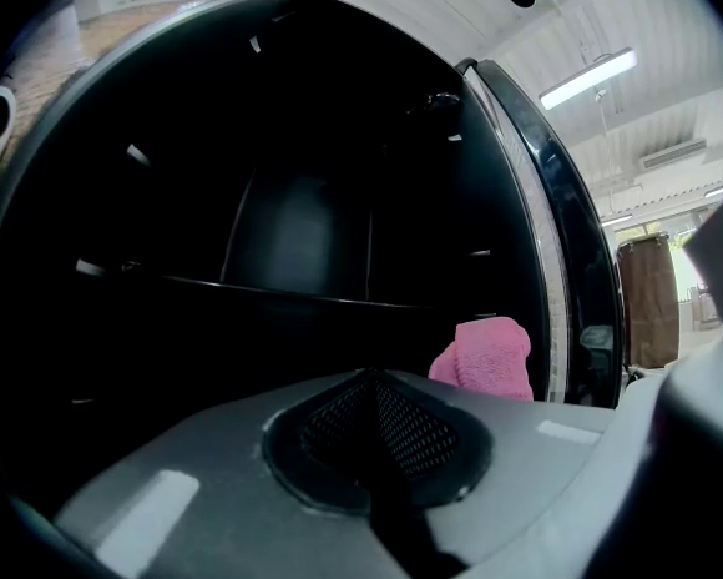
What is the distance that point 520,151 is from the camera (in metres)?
0.150

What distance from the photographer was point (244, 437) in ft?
0.140

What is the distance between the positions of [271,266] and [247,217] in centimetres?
10.5

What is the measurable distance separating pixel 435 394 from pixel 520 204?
8.32 inches

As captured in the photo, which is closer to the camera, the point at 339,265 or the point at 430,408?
the point at 430,408

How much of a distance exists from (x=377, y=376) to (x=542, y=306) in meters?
0.167

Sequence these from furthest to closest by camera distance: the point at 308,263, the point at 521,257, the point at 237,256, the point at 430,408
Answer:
the point at 308,263 > the point at 237,256 > the point at 521,257 > the point at 430,408

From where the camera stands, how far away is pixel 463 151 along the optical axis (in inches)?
8.41

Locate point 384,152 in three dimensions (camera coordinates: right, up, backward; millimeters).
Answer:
(46, 289, -340)

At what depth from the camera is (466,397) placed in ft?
0.207

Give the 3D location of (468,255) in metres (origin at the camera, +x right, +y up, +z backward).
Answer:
(0.132, 0.042, -0.209)

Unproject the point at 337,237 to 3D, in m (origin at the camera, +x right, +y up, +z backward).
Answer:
(-0.053, 0.111, -0.394)

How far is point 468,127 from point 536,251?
8.56 inches

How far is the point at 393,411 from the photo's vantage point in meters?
0.089

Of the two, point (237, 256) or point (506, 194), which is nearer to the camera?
point (506, 194)

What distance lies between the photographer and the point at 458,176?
223 mm

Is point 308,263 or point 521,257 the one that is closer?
point 521,257

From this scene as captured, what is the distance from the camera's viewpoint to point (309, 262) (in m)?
0.362

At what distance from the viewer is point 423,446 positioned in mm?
67

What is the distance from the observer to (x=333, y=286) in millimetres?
375

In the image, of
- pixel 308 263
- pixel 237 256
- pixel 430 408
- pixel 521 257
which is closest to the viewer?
pixel 430 408

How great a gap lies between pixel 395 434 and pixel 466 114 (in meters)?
0.401

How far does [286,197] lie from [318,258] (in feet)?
0.481
